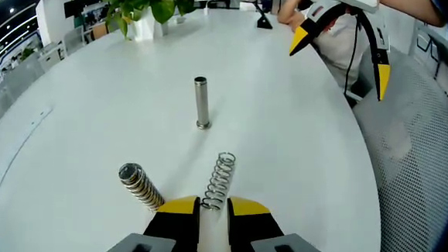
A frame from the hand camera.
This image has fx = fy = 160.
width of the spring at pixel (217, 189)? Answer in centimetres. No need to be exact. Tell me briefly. The spring at pixel (217, 189) is approximately 2 centimetres in width.
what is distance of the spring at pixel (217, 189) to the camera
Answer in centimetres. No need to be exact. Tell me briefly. Measured from the camera, the spring at pixel (217, 189) is 13 centimetres away.
